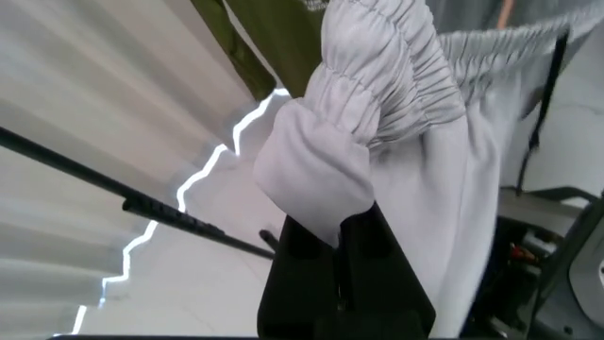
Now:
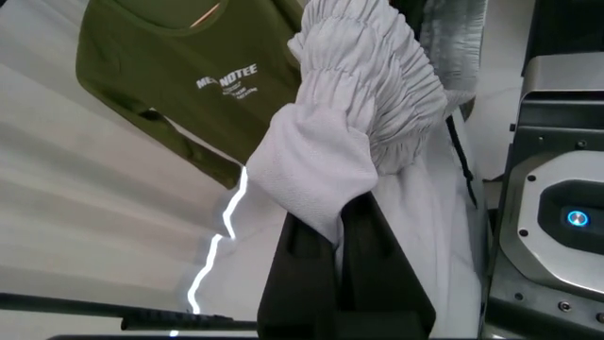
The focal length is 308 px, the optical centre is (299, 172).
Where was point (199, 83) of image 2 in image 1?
out of view
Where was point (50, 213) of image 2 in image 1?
[65, 65]
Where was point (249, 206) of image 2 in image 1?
[263, 127]
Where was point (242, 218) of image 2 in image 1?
[252, 137]
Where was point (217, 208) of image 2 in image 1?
[230, 118]
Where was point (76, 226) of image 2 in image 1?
[89, 87]
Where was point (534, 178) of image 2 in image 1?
out of view
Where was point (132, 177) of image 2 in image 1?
[157, 56]
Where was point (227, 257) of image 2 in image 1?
[227, 170]
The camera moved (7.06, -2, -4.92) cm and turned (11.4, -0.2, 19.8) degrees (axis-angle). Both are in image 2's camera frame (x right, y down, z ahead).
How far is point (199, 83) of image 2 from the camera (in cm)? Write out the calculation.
Same point in image 1: out of view, so can't triangulate
Depth by eye ≈ 65.8 cm
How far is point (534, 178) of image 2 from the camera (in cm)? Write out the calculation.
Same point in image 1: out of view, so can't triangulate
Depth by eye ≈ 32.1 cm
